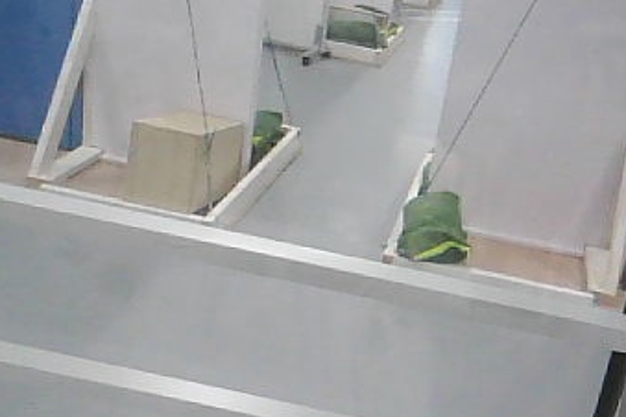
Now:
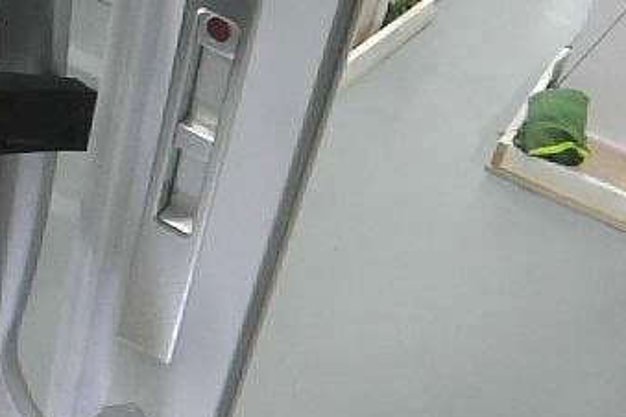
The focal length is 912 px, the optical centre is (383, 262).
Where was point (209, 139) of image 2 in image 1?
moved
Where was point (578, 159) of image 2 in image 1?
[462, 255]
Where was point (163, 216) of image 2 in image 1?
moved
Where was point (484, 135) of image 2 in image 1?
[368, 251]
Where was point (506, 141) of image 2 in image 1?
[390, 252]
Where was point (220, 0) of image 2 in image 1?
moved
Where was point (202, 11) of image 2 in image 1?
moved
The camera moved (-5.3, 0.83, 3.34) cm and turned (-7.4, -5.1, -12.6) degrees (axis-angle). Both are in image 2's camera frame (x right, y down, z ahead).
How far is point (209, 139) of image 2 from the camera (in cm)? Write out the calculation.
Match in image 1: it moved, so can't triangulate
Depth by eye ≈ 33.3 cm
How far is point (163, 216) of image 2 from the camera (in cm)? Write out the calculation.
Match in image 1: it moved, so can't triangulate
Depth by eye ≈ 35.9 cm
